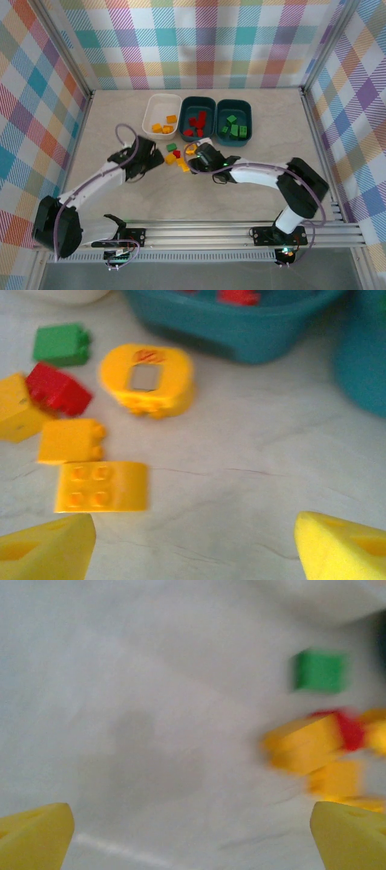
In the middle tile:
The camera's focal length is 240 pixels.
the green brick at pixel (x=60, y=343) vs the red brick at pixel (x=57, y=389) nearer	the red brick
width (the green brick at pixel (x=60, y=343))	0.045 metres
